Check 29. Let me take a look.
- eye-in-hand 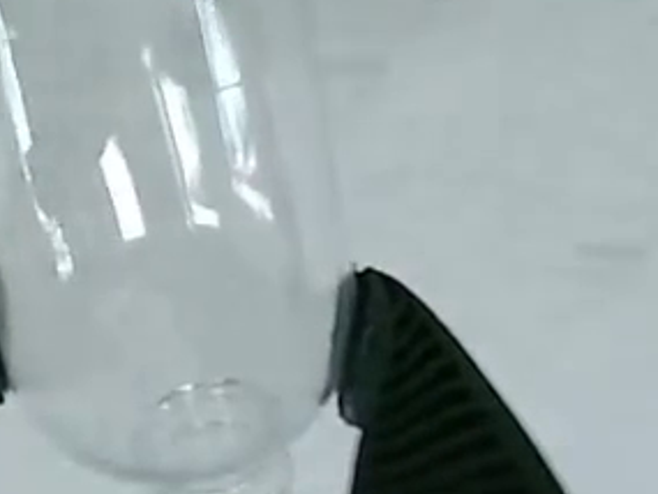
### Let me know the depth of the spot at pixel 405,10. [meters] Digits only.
0.186

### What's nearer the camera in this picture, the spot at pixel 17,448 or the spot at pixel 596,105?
spot at pixel 596,105

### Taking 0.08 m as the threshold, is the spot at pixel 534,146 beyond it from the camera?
Yes

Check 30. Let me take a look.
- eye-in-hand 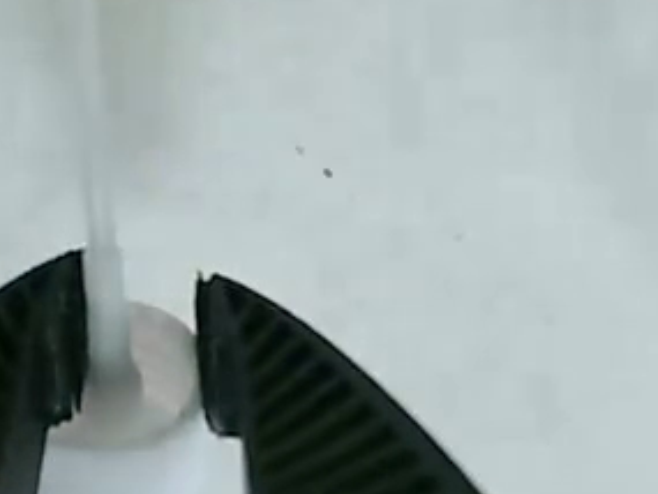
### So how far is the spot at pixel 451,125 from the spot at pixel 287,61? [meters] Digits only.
0.033

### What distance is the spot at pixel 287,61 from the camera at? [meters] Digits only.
0.174

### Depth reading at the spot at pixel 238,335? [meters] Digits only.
0.128

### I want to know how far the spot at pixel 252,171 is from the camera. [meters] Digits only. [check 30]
0.182

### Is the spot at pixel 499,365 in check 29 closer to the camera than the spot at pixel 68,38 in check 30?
No

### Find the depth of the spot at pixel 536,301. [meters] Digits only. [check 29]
0.217

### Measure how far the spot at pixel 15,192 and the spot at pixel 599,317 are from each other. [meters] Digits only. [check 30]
0.117

